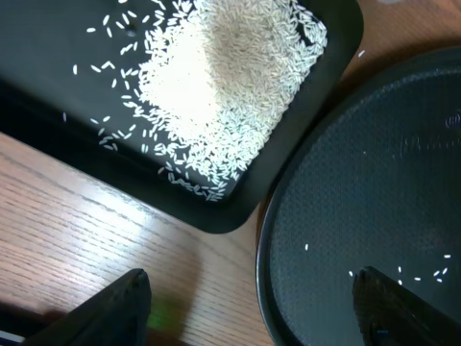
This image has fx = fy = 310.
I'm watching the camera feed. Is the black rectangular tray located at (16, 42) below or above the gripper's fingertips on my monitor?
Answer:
above
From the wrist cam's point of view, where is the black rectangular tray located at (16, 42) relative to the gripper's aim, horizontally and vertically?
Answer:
15.8 centimetres to the left, 6.0 centimetres up
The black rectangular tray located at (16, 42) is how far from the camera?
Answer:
around 20.7 centimetres
